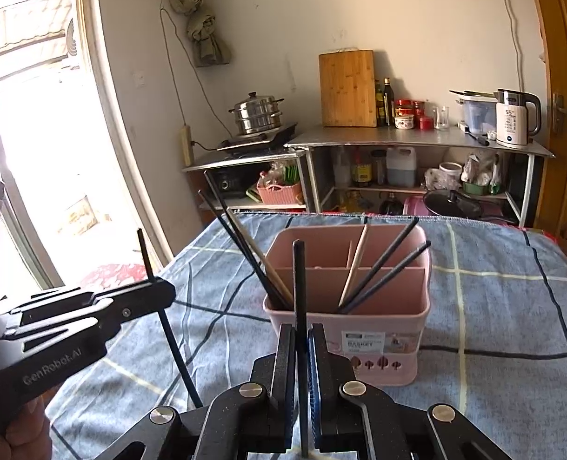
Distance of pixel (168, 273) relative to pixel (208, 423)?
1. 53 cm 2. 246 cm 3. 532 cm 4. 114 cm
1
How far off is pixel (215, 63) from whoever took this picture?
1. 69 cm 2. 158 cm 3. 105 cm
2
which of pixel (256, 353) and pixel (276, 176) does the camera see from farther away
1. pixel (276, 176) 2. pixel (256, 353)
1
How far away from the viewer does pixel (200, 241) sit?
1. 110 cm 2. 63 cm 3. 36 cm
2
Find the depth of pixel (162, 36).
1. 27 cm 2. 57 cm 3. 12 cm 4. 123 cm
4
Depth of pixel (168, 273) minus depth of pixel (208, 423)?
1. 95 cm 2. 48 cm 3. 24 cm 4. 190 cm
2
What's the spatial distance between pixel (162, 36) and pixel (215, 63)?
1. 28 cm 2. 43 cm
2
